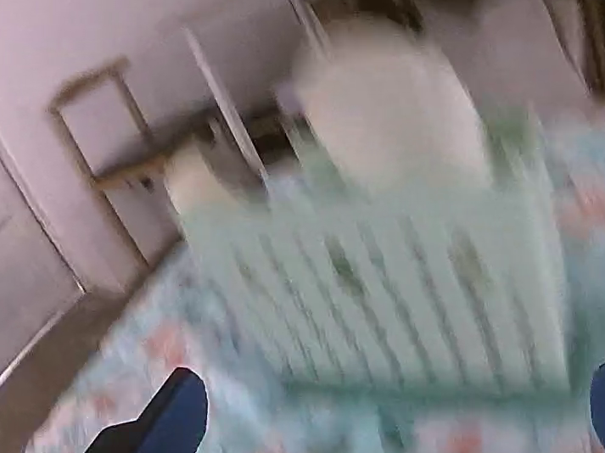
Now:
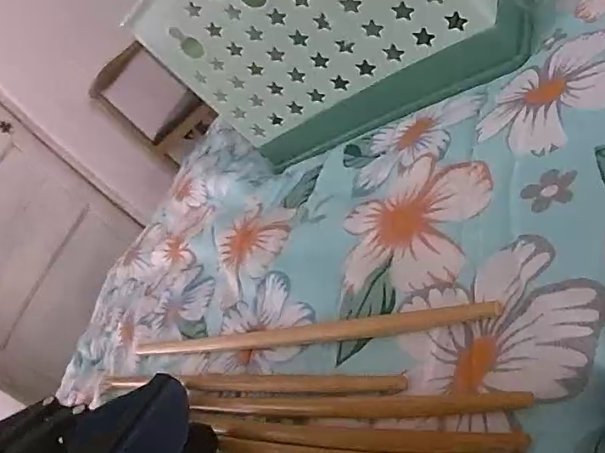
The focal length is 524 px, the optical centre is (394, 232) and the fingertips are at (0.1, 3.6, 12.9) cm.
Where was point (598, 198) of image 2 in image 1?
out of view
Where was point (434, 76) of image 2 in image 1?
[488, 394]
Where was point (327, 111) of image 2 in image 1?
[368, 381]
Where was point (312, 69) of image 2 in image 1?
[373, 351]
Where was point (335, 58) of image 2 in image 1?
[403, 354]
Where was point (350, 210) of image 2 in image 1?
out of view
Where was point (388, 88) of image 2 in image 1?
[439, 388]
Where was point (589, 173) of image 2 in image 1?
out of view
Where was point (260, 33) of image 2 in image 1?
[336, 306]
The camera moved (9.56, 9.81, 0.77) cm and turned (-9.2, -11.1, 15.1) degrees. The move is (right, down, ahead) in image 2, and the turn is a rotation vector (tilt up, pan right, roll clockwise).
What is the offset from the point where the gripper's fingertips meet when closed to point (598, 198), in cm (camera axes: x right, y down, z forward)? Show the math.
Same point in image 1: out of view, so can't triangulate
Estimated depth ≈ 14.3 cm
Right of the camera ≈ 5.9 cm
Down from the camera ≈ -1.0 cm
From the fingertips = (right, down, depth) − fingertips = (5.9, -1.0, 14.3) − (0.1, 3.6, 12.9) = (5.8, -4.6, 1.4) cm
Between the fingers? no
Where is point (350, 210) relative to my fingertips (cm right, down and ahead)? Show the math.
Same point in image 1: out of view, so can't triangulate
Estimated depth ≈ 22.8 cm
Right of the camera = (x − centre x) × depth / focal length = (350 − 394) × 22.8 / 524 = -1.9 cm
Down from the camera = (y − centre y) × depth / focal length = (210 − 232) × 22.8 / 524 = -1.0 cm
From the fingertips = (right, down, depth) − fingertips = (-1.9, -1.0, 22.8) − (0.1, 3.6, 12.9) = (-2.0, -4.6, 9.9) cm
Between the fingers? no
